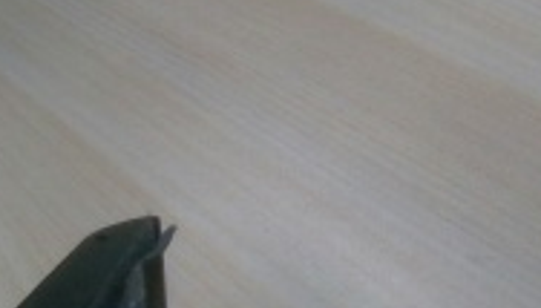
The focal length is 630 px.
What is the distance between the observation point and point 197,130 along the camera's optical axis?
0.180m

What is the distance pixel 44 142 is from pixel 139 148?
3.2 centimetres

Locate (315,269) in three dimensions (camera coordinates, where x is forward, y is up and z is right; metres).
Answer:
(0.146, -0.027, 0.011)

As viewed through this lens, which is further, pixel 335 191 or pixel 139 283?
pixel 335 191

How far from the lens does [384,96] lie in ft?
0.566

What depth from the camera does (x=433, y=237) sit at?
0.144m

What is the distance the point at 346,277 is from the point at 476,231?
0.032m

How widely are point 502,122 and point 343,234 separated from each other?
5.1 cm

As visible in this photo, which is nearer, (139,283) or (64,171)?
(139,283)

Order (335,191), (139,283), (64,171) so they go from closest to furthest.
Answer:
1. (139,283)
2. (335,191)
3. (64,171)

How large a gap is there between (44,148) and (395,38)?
10.8 centimetres

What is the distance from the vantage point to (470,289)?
13.4 centimetres

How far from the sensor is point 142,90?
195 millimetres

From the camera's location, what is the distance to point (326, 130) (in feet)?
0.558

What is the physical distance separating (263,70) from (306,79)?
14 mm

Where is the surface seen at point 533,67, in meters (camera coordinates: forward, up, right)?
(0.167, 0.023, 0.071)

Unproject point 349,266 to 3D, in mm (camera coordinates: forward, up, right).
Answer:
(144, -26, 19)

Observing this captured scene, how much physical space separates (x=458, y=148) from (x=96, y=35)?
0.413 feet

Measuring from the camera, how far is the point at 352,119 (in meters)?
0.170

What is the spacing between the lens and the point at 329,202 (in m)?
0.156

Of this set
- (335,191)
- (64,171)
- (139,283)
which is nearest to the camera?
(139,283)

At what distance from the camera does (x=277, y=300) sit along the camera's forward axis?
0.470 feet
